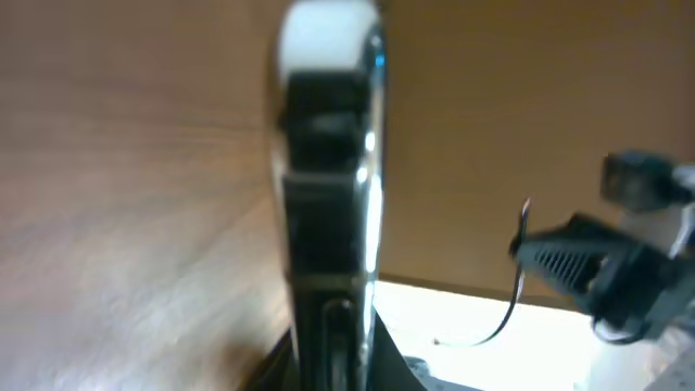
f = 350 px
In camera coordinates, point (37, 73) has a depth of 8 in.
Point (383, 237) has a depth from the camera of 39 in.
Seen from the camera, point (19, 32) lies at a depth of 8 in.
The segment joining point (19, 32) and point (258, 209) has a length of 11 in.
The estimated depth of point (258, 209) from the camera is 18 in.
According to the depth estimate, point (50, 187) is 8 in from the camera.
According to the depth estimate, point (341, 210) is 2 in from the camera.
